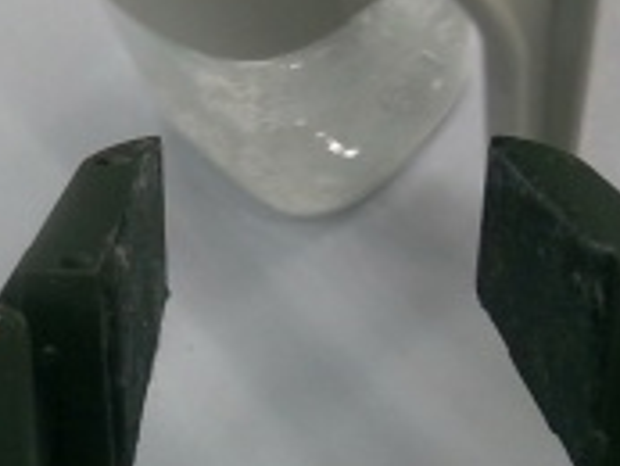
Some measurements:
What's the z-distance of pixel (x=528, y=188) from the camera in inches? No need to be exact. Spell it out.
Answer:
four inches
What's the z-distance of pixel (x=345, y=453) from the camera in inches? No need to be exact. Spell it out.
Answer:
seven inches
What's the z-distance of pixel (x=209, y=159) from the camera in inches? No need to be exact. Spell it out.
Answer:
eight inches
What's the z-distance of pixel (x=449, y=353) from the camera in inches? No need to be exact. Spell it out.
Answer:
seven inches
